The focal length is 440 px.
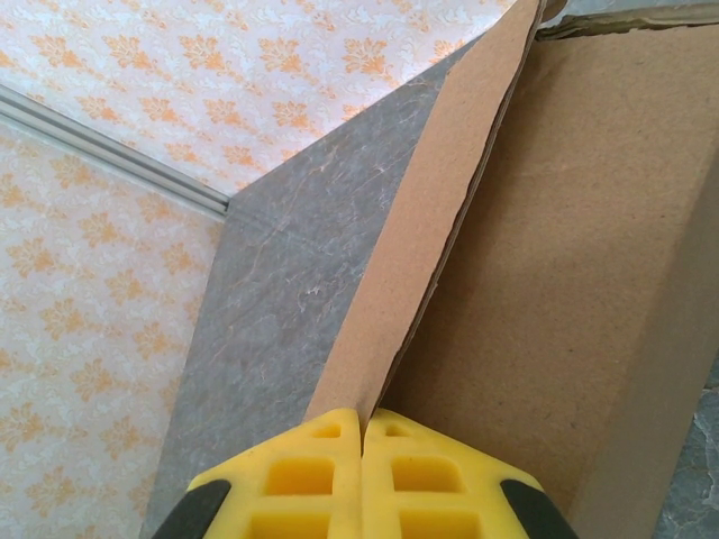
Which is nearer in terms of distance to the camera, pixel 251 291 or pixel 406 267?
pixel 406 267

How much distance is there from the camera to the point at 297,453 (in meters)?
0.072

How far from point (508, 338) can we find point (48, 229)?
0.716m

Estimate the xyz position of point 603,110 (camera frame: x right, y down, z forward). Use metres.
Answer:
(0.053, -0.034, 0.095)

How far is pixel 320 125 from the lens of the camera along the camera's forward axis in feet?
1.893

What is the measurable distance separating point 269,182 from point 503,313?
23.06 inches

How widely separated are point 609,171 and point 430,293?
0.045 meters

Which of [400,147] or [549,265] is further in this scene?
[400,147]

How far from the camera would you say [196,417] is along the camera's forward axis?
1.790 ft

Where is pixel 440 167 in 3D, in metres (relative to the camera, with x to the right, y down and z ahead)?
(0.020, -0.025, 0.113)

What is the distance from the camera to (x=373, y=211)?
42.2 centimetres

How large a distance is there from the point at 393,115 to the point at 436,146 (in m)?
0.357

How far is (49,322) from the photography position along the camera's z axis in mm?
600

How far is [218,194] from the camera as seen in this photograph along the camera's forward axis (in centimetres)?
78.2

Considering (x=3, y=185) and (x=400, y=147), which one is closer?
(x=400, y=147)

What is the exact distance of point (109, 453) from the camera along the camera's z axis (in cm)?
61.5

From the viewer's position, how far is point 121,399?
0.639m

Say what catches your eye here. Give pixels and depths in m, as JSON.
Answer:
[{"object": "thin upright cardboard wall", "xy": [437, 225], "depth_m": 0.099}]
